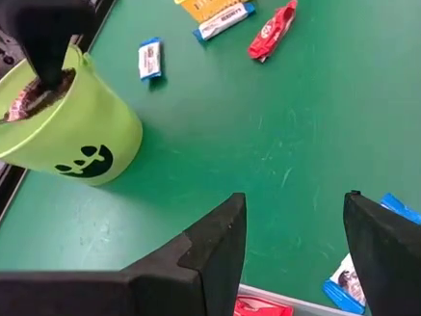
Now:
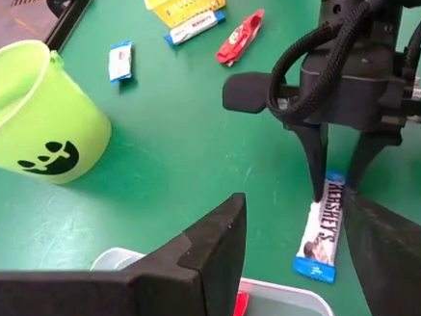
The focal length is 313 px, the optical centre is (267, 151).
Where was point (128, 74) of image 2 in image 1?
[158, 72]
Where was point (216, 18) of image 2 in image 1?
[246, 11]
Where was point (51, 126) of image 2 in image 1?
[86, 131]
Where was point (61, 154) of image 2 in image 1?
[95, 158]
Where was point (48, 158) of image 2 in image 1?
[84, 162]
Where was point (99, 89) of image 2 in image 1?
[130, 88]
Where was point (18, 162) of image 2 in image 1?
[56, 166]
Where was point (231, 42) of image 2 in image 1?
[263, 36]
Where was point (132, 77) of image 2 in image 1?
[162, 75]
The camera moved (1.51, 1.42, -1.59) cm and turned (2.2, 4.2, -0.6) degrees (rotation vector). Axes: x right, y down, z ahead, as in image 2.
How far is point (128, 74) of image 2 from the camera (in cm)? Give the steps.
Match in image 1: (158, 72)
Lens distortion: small
With the camera's turn undone = (158, 72) rotated by (-2.2, -4.2, 0.6) degrees = (133, 81)
Disparity in y = 81 - 74 = 7 px, too small to triangulate
Estimated depth: about 44.3 cm
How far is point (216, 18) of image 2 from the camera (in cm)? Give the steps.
Match in image 1: (246, 11)
Lens distortion: small
With the camera's turn undone = (246, 11) rotated by (-2.2, -4.2, 0.6) degrees = (225, 24)
Disparity in x = 225 - 216 = 9 px, too small to triangulate
Estimated depth: about 45.1 cm
